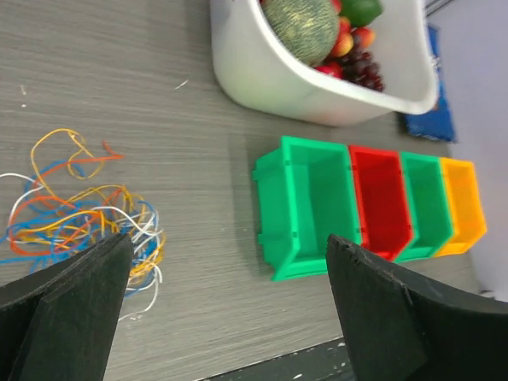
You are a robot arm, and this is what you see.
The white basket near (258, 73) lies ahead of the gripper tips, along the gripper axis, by 291 mm.
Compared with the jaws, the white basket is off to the right.
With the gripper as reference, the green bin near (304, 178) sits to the right.
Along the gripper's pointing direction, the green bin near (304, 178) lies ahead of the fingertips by 280 mm.
